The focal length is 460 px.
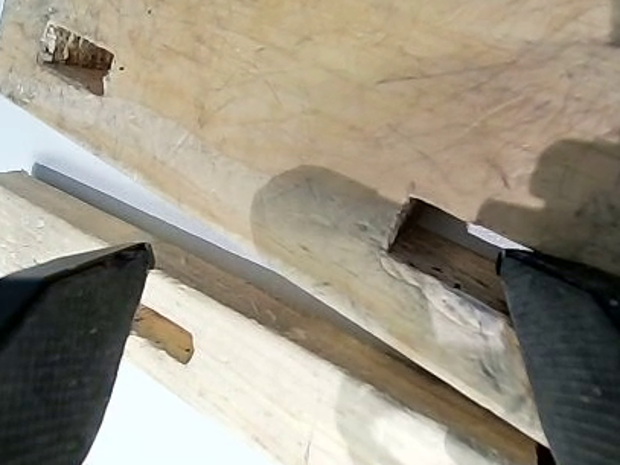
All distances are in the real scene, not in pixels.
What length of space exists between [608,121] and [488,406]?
0.058 meters

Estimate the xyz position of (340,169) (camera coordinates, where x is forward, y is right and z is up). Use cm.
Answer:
(10.1, 0.7, 1.4)

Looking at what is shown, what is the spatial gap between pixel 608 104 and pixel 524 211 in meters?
0.024

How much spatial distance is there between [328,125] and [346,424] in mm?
70

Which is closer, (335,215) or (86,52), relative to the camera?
(335,215)

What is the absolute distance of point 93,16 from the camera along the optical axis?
0.463 feet

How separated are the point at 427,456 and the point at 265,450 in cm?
4.9

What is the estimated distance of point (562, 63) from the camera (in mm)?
83

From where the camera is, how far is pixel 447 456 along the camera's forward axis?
9.9cm

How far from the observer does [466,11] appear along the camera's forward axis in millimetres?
93

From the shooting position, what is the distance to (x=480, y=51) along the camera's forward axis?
88mm

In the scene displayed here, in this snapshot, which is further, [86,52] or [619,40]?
[86,52]

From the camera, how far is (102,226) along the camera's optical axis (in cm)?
14.3

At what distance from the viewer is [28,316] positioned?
66 millimetres

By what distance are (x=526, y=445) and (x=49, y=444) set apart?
0.087 metres

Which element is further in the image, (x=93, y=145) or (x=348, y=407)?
(x=93, y=145)

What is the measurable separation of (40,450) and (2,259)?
118mm

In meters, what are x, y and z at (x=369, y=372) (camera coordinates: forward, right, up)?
(0.104, 0.014, -0.032)

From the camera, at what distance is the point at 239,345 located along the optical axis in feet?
0.391

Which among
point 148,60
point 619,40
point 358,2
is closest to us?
point 619,40

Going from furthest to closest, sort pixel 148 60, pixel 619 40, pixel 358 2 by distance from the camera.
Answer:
pixel 148 60 > pixel 358 2 > pixel 619 40

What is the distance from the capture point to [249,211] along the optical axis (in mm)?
122

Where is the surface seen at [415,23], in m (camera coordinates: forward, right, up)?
(0.098, 0.022, 0.044)
